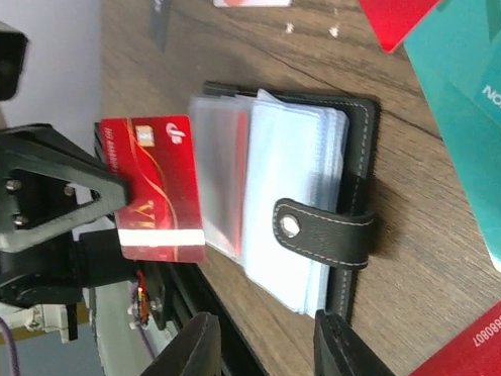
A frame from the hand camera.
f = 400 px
Locate the red VIP card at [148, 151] relative to the gripper fingertips. Express the answer as x, y, z in centimetres on the camera axes x right, y down, z forward. -6.3, -5.8, 12.1
